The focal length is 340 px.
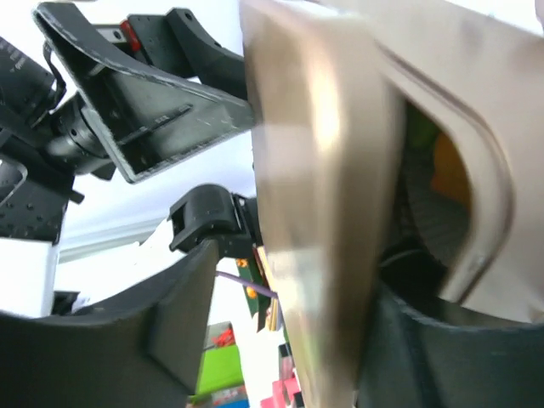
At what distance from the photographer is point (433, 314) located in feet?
0.24

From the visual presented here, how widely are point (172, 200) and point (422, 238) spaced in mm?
643

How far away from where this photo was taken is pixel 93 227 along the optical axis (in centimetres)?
70.2

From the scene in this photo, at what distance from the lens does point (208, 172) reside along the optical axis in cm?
70.4

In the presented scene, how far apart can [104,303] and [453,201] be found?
124 mm

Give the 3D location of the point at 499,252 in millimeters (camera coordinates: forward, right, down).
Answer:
(75, 50, 10)

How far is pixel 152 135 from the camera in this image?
0.640 feet

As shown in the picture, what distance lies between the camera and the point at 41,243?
0.31 m

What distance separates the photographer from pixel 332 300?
9.3 centimetres

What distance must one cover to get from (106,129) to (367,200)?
16.2 centimetres

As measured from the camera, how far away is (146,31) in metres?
0.24

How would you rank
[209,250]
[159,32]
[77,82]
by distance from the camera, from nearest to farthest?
[209,250] < [77,82] < [159,32]

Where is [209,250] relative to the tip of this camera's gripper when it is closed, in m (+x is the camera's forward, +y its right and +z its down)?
(-0.015, -0.026, -0.001)

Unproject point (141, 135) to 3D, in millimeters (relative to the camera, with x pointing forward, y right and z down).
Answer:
(195, -80, -43)

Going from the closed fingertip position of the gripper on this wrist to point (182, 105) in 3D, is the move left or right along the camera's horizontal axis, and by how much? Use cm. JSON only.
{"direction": "left", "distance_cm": 5.0}

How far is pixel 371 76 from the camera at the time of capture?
7.0 cm

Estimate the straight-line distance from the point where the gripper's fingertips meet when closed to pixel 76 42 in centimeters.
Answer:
14.0

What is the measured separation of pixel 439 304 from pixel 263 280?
2.102ft

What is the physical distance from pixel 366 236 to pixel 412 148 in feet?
0.26

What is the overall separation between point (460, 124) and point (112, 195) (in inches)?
27.61

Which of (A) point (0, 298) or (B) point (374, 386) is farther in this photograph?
(A) point (0, 298)

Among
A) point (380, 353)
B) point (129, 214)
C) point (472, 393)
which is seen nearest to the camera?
point (472, 393)

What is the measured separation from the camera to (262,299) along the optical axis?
71.1 centimetres

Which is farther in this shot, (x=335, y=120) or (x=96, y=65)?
(x=96, y=65)

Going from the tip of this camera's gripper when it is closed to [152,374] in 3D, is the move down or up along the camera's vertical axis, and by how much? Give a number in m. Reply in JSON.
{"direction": "down", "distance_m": 0.019}

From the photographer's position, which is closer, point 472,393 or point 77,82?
point 472,393

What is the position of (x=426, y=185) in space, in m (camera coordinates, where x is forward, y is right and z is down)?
(0.143, 0.064, -0.010)
